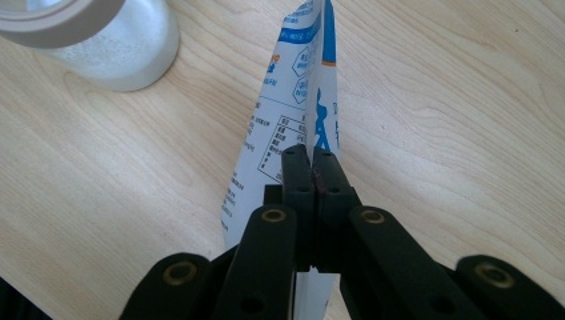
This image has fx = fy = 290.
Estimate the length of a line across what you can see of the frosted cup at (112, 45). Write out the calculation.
Physical size ≈ 9.0 cm
Edge pixels: (25, 45), (177, 45)
Size in pixels = 177 - 25 = 152 px
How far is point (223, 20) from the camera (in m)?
0.220
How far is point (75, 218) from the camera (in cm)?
20.9
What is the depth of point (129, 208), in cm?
21.1
